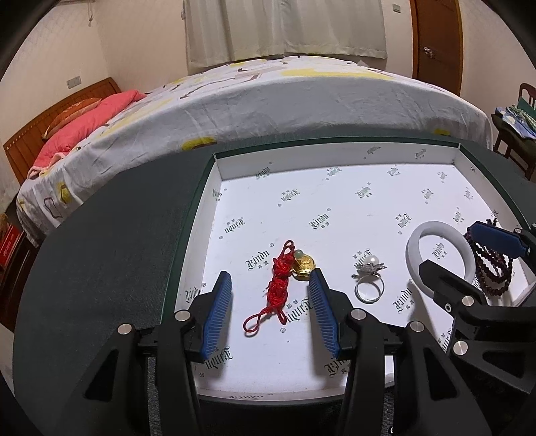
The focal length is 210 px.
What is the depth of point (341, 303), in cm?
8.5
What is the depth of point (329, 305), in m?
0.085
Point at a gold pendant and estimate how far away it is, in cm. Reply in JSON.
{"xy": [304, 265], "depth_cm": 13.6}
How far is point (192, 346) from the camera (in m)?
0.063
